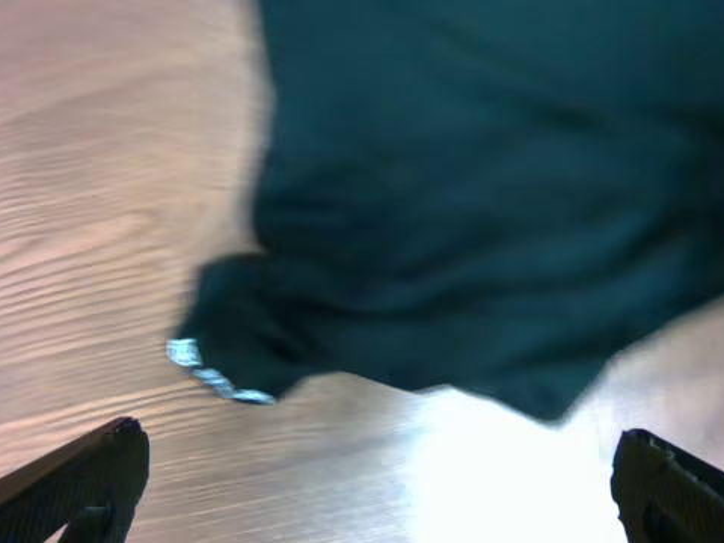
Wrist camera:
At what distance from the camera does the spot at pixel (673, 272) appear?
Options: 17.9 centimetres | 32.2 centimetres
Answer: 32.2 centimetres
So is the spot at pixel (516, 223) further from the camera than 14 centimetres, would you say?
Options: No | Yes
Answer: Yes
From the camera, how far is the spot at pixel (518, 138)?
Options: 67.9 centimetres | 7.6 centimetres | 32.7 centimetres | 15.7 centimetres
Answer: 32.7 centimetres
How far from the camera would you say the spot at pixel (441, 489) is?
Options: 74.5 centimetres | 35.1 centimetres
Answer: 35.1 centimetres
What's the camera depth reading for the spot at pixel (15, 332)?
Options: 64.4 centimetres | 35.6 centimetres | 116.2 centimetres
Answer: 35.6 centimetres
